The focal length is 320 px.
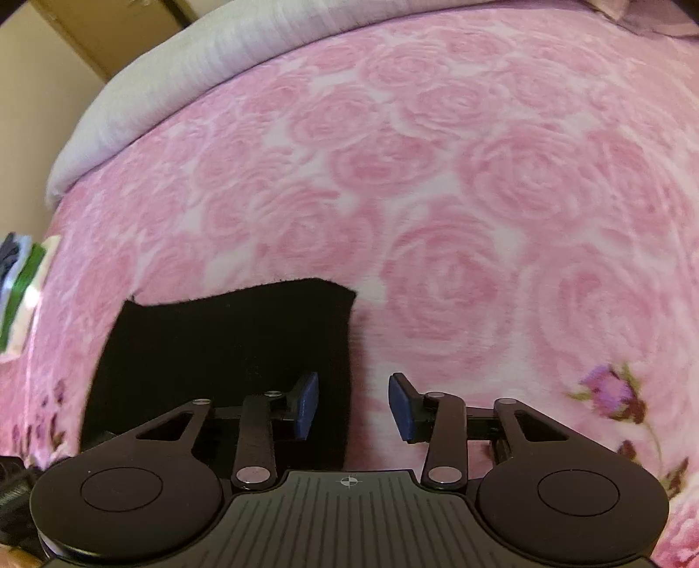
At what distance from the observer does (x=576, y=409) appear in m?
0.148

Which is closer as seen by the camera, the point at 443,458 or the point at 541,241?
the point at 443,458

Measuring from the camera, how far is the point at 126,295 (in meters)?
0.341

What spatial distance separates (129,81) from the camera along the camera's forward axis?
1.845 ft

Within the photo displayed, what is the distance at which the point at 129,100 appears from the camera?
1.769ft

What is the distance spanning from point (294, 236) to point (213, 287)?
91 mm

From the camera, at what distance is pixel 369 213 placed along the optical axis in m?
0.258

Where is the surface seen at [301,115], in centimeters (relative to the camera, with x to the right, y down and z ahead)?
(-6.0, -24.0, 36.3)

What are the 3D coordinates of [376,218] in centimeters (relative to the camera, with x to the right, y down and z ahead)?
(2.2, -6.8, 25.4)

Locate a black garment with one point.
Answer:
[227,350]

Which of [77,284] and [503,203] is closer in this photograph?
[503,203]

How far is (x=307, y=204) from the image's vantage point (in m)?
0.289

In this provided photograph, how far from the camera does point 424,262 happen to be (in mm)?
223

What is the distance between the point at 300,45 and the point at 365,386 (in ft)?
1.976

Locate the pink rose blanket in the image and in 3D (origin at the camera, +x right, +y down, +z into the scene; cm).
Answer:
(437, 175), at (7.5, -10.7, 25.1)

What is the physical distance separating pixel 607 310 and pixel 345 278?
187 mm

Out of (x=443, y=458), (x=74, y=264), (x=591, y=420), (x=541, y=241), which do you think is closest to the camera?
(x=443, y=458)

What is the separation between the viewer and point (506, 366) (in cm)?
17.6

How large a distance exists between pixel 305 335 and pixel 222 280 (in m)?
0.150
